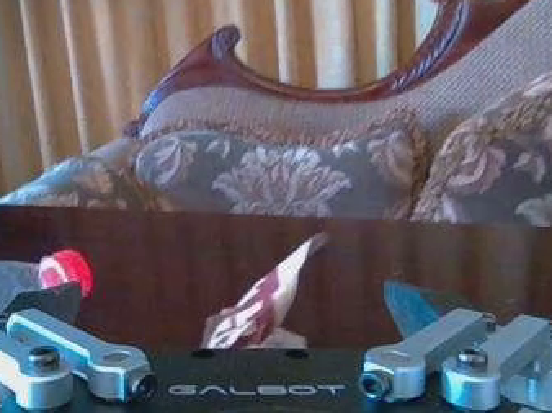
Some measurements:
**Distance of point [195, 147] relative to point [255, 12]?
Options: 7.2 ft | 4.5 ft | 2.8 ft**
2.8 ft

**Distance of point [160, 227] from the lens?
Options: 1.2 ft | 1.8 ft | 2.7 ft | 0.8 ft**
1.8 ft

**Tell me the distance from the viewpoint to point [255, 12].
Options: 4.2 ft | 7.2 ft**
7.2 ft

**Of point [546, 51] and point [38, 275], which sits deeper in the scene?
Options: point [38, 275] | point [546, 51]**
point [546, 51]

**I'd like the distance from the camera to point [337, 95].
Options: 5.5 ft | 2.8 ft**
5.5 ft

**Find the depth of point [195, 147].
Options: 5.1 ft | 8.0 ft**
5.1 ft

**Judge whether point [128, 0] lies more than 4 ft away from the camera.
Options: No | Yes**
Yes

